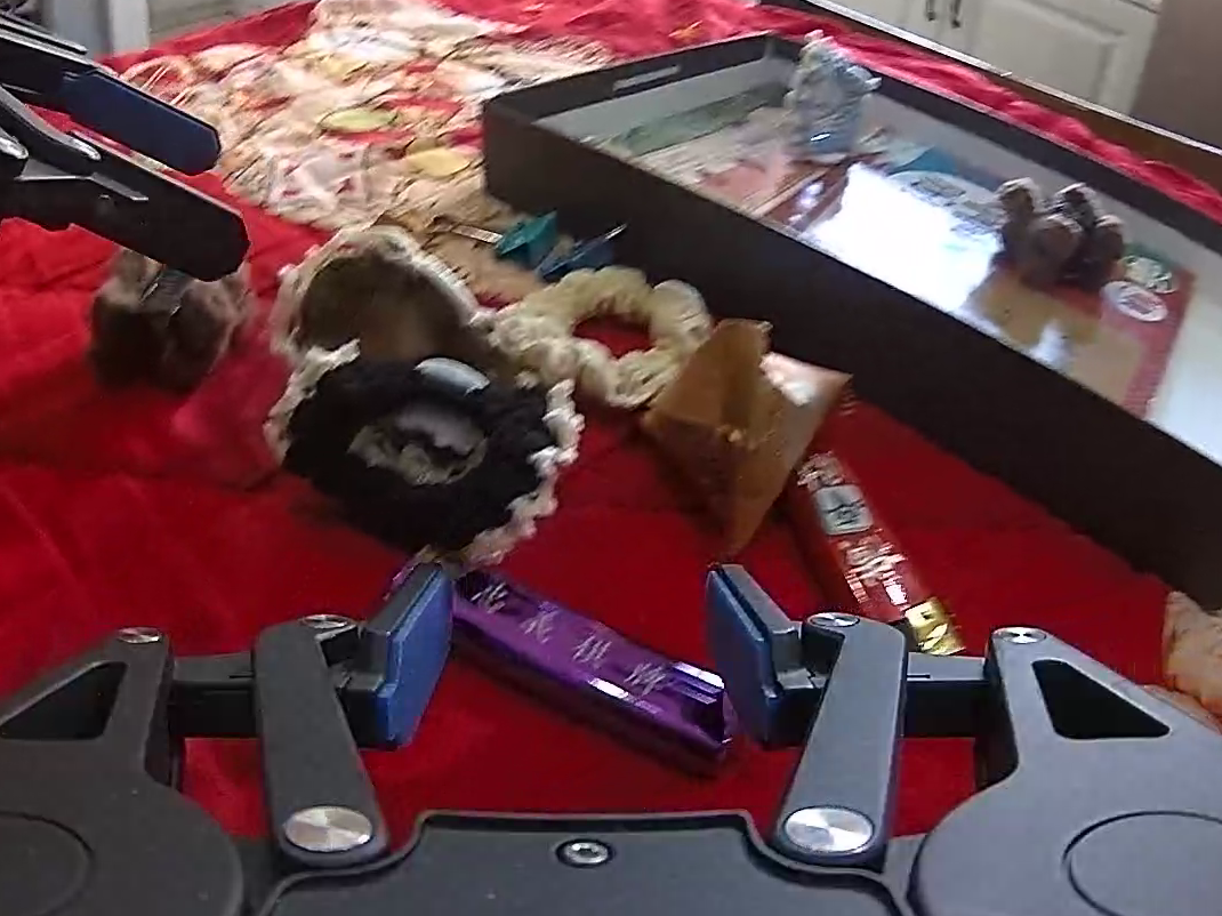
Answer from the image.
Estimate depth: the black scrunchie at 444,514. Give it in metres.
0.185

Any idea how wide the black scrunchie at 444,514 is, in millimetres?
41

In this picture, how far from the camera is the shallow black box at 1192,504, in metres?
0.184

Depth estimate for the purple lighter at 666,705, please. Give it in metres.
0.160

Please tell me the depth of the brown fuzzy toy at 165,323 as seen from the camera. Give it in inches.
8.9

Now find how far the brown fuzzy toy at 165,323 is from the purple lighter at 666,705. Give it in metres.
0.173

